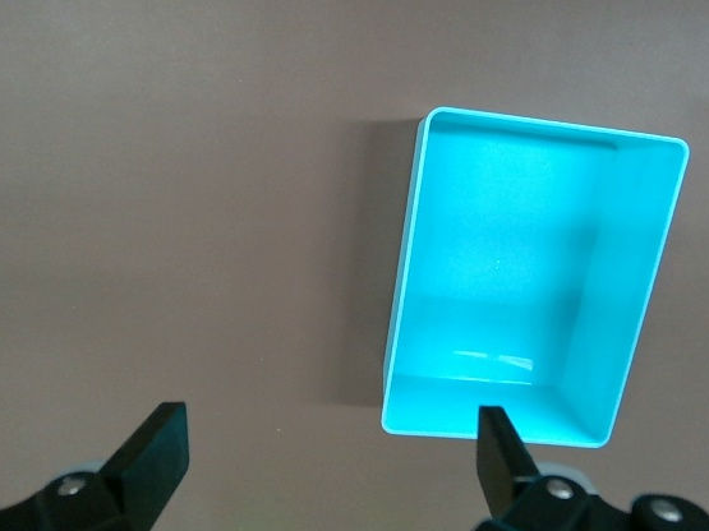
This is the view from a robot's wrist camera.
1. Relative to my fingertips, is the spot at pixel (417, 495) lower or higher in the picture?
lower
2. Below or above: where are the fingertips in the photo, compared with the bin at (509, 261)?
below
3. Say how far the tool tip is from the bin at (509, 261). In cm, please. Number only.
42.6
